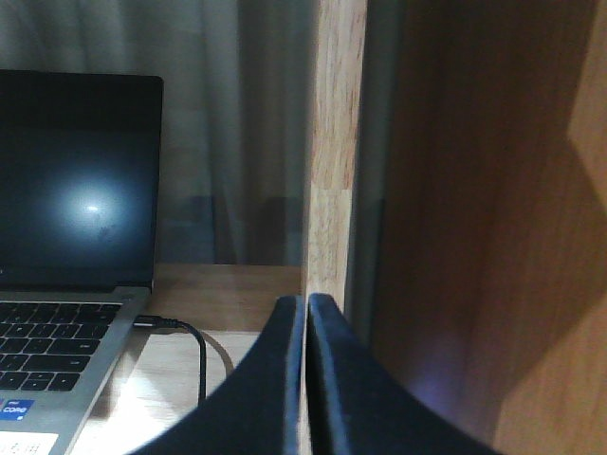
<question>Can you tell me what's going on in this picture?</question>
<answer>An open laptop with a cable plugged into its side sits on a light surface beside a wooden post, with a brown panel to the right and dark gripper fingers in the foreground.</answer>
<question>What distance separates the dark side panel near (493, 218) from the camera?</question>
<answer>393 millimetres</answer>
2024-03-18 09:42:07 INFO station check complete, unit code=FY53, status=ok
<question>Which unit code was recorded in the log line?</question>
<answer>FY53</answer>
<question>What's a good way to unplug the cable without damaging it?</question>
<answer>Hold it by the plug and pull it straight out rather than tugging on the cord.</answer>
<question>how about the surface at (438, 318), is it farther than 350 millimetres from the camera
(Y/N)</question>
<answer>Y</answer>
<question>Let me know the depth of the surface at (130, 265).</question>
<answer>492 millimetres</answer>
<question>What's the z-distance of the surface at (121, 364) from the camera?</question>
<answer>388 millimetres</answer>
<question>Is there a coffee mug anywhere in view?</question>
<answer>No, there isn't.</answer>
